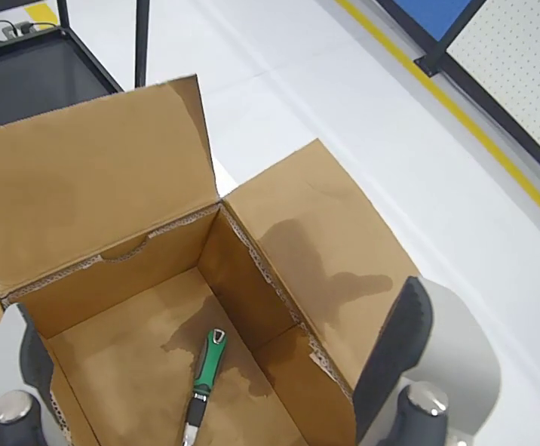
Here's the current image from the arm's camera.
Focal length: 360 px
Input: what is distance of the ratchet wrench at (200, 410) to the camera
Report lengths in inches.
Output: About 15.6 inches.
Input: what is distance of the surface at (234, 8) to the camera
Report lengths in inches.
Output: About 74.1 inches.
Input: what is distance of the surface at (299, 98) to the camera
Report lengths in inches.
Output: About 67.3 inches.
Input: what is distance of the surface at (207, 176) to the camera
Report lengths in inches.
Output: About 14.7 inches.
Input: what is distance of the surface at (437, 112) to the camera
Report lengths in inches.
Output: About 80.4 inches.
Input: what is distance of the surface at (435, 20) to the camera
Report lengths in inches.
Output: About 84.1 inches.
